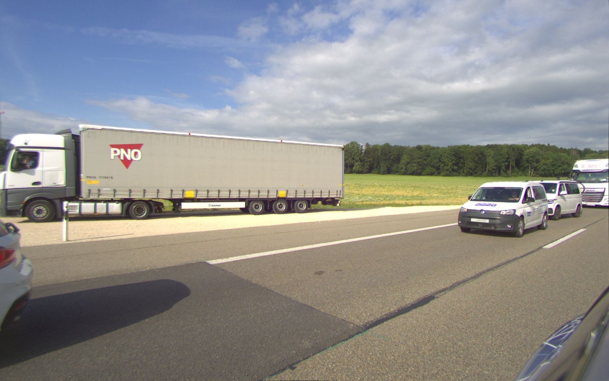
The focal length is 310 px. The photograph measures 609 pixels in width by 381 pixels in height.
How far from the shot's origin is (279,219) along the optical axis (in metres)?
14.7

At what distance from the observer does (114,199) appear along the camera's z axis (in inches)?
626

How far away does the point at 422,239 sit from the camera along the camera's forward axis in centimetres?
910

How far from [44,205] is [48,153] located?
2.10 metres

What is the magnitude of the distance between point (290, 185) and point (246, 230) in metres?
7.56

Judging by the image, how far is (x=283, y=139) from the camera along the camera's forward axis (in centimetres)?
1782

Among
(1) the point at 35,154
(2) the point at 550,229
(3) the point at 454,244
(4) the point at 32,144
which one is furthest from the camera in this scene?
(1) the point at 35,154

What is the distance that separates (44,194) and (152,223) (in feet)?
15.5

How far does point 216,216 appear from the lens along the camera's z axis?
16482 mm

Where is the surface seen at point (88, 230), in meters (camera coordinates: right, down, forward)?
(-7.24, 1.43, 10.78)

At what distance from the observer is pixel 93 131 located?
13.9 m

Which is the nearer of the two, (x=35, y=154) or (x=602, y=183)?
(x=35, y=154)

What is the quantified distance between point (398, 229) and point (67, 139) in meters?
14.1

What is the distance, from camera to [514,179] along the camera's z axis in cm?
1164

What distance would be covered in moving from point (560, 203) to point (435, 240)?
11119mm

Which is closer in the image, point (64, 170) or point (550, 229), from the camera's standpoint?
point (550, 229)

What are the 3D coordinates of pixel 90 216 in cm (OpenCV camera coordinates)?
(-1046, 143, 1568)

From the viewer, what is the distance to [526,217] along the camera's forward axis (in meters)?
10.1

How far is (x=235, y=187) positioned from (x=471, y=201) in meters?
11.0

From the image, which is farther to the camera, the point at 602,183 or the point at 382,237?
the point at 602,183

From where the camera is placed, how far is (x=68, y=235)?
9623 millimetres

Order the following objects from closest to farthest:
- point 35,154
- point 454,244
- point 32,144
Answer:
point 454,244
point 32,144
point 35,154

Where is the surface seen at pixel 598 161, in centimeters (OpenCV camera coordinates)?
(2380, -198, 2514)
